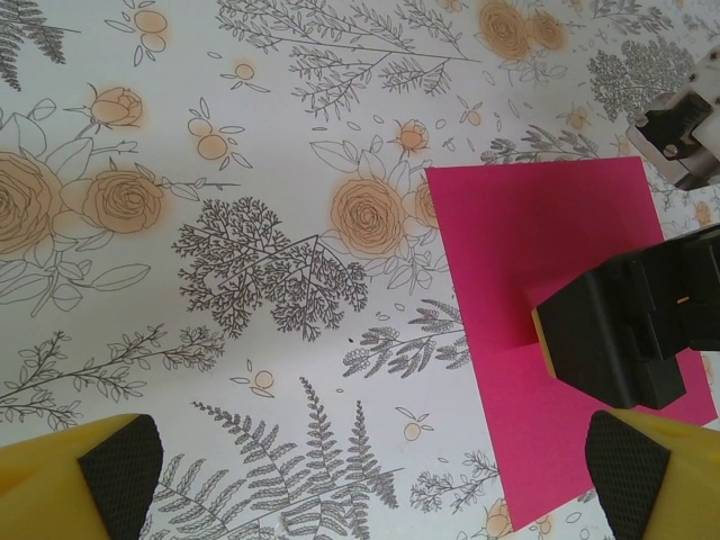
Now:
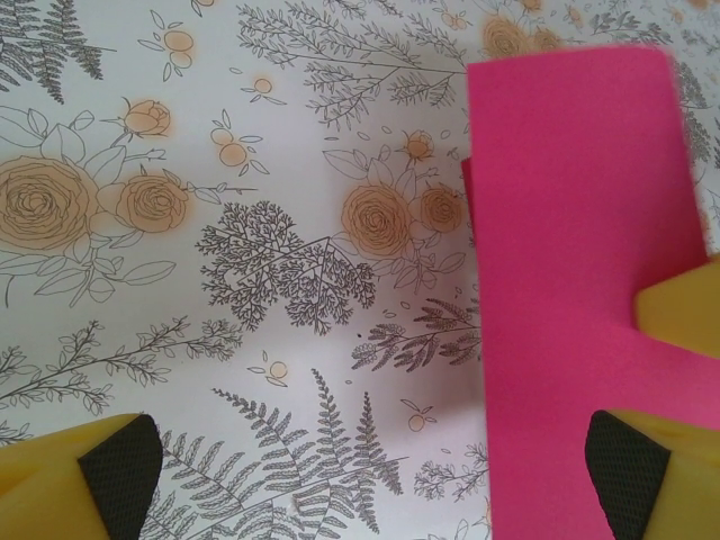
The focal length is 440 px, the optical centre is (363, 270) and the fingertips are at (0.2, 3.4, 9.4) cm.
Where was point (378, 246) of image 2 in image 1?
[370, 244]
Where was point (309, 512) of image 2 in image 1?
[299, 531]
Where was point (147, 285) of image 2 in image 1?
[119, 290]
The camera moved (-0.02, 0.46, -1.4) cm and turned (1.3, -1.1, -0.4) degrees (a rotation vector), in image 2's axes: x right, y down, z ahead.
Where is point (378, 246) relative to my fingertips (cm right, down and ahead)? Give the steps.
Same point in image 1: (370, 244)
Lens distortion: small
Without the rotation = (370, 244) rotated by (-1.3, 1.1, 0.4) degrees = (379, 254)
Shift in y = 254 - 246 = 8 px, too small to triangulate
Depth ~ 22.8 cm
Right of the camera = (x - centre x) * depth / focal length = (378 - 363) * 22.8 / 440 = 0.8 cm
Down from the camera = (y - centre y) * depth / focal length = (246 - 270) * 22.8 / 440 = -1.2 cm
From the fingertips = (right, down, depth) - fingertips = (0.8, -1.2, 22.8) - (0.2, 3.4, 9.4) = (0.6, -4.6, 13.4) cm
Between the fingers? no
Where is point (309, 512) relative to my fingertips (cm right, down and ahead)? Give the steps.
Same point in image 1: (299, 531)
Lens distortion: small
Without the rotation = (299, 531) rotated by (-1.3, 1.1, 0.4) degrees = (305, 544)
Shift in y = 544 - 512 = 32 px
Pixels from centre = 544 - 270 = 274 px
Depth = (focal length * move down - pixels from centre * move ahead) / shift = (440 * 0.46 - 274 * (-1.4)) / 32 = (202.4 - (-383.6)) / 32 = 586 / 32 = 18.3 cm
Right of the camera = (x - centre x) * depth / focal length = (309 - 363) * 18.3 / 440 = -2.2 cm
Down from the camera = (y - centre y) * depth / focal length = (512 - 270) * 18.3 / 440 = 10.1 cm
From the fingertips = (right, down, depth) - fingertips = (-2.2, 10.1, 18.3) - (0.2, 3.4, 9.4) = (-2.4, 6.7, 8.9) cm
Between the fingers? no
